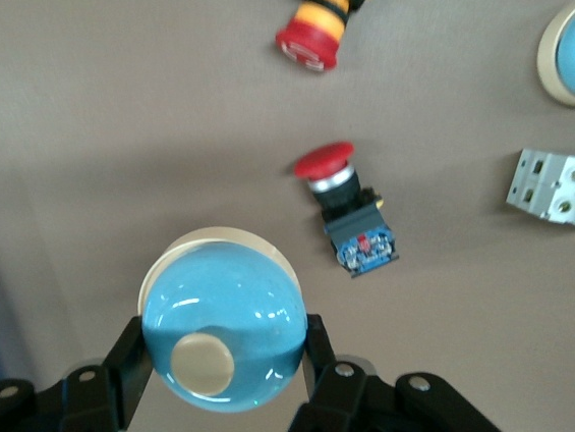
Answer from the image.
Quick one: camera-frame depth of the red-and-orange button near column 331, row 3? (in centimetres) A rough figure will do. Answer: 21 cm
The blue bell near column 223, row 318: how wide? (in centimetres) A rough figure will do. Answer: 5 cm
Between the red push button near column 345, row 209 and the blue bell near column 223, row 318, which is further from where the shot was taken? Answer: The red push button
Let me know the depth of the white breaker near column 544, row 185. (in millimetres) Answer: 218 mm
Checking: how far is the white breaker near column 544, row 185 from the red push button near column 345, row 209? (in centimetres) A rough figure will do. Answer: 11 cm
